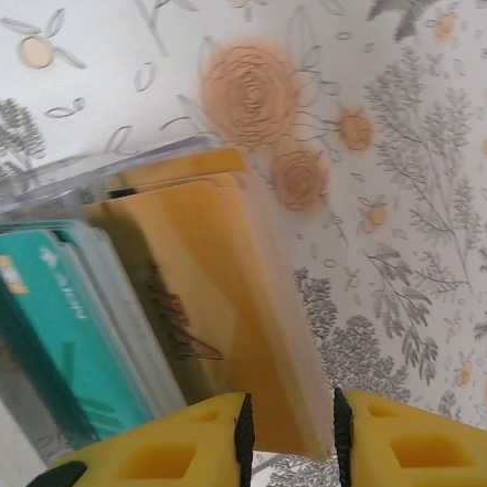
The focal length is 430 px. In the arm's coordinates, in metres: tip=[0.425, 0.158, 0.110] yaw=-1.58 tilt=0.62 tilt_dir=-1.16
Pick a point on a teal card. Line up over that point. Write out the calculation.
Teal card: pixel (43, 314)
Going straight down, the gripper lands at: (239, 365)
Offset right in the picture ~ -0.042 m
Offset up in the picture ~ 0.019 m
Picture right, in the arm's axes = (cos(yaw), sin(yaw)) = (cos(-1.58), sin(-1.58)) = (-0.009, -1.000)
Picture up, in the arm's axes = (-sin(yaw), cos(yaw)) = (1.000, -0.009)
Move = offset right * picture right + offset up * picture up = -0.042 * (-0.009, -1.000) + 0.019 * (1.000, -0.009) = (0.019, 0.042) m
Goal = tip + move = (0.425, 0.158) + (0.019, 0.042) = (0.444, 0.200) m
Distance to move = sqrt(0.019**2 + 0.042**2) = 0.046 m
Lined up before the move (within 0.02 m)? 0.046 >= 0.02, so no
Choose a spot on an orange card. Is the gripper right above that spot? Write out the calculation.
Orange card: pixel (192, 281)
Going straight down, the gripper lands at: (239, 365)
Offset right in the picture ~ -0.009 m
Offset up in the picture ~ 0.024 m
Picture right, in the arm's axes = (cos(yaw), sin(yaw)) = (cos(-1.58), sin(-1.58)) = (-0.009, -1.000)
Picture up, in the arm's axes = (-sin(yaw), cos(yaw)) = (1.000, -0.009)
Move = offset right * picture right + offset up * picture up = -0.009 * (-0.009, -1.000) + 0.024 * (1.000, -0.009) = (0.024, 0.009) m
Goal = tip + move = (0.425, 0.158) + (0.024, 0.009) = (0.449, 0.167) m
Distance to move = sqrt(0.024**2 + 0.009**2) = 0.026 m
Lined up (within 0.02 m)? 0.026 >= 0.02, so no
